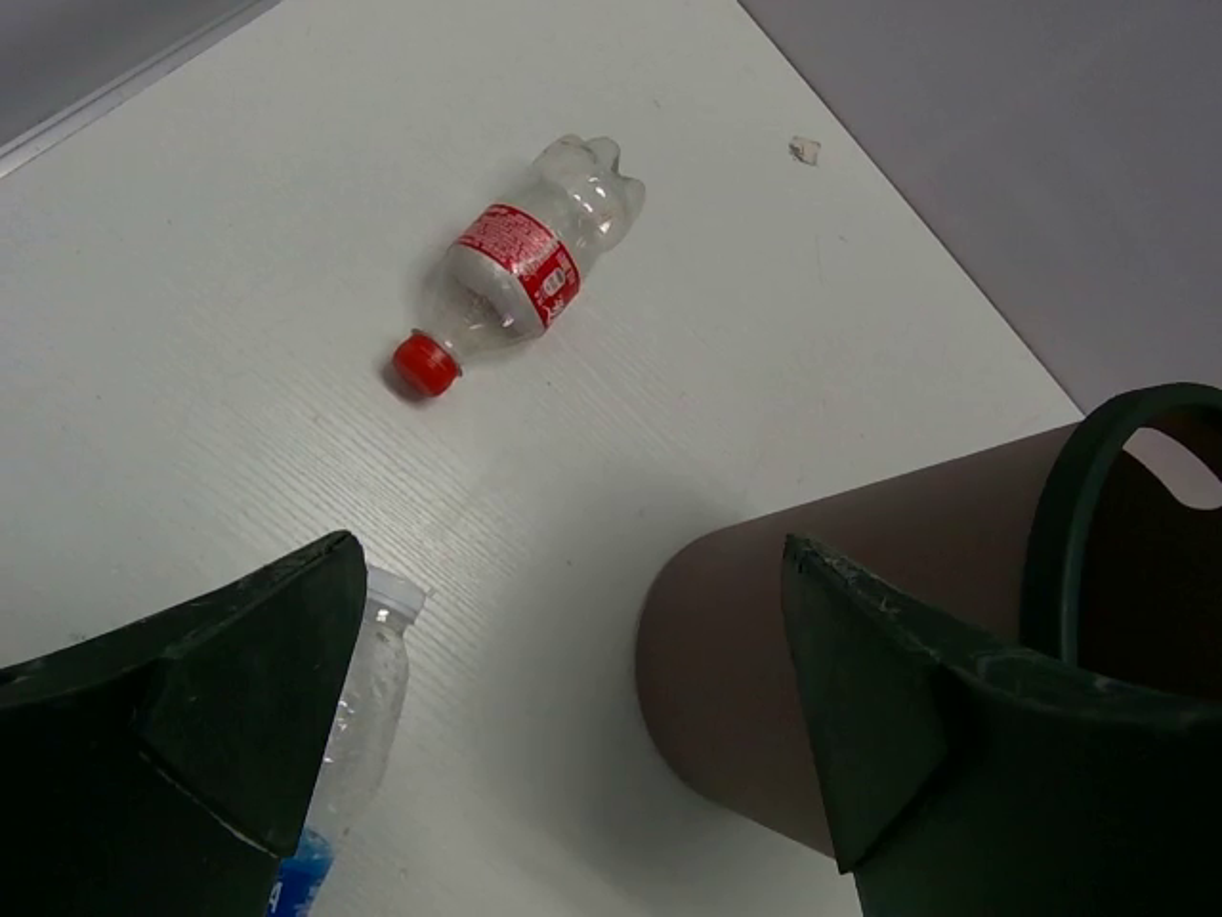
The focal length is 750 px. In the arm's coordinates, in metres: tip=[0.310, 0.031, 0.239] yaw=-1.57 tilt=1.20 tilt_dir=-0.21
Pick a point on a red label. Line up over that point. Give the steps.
Red label: pixel (506, 234)
Where the gripper would land: (348, 614)
Gap right in the picture ≈ 0.046 m
Gap up in the picture ≈ 0.177 m
Picture right, in the arm's axes = (cos(yaw), sin(yaw)) = (cos(-1.57), sin(-1.57)) = (0.001, -1.000)
Picture up, in the arm's axes = (-sin(yaw), cos(yaw)) = (1.000, 0.001)
Move = gap right × picture right + gap up × picture up = 0.046 × (0.001, -1.000) + 0.177 × (1.000, 0.001) = (0.177, -0.046) m
Target = tip + move = (0.310, 0.031) + (0.177, -0.046) = (0.487, -0.015) m
Length of the move = √(0.177² + (-0.046)²) = 0.183 m
Lined up before the move (within 0.02 m)? 0.183 ≥ 0.02, so no
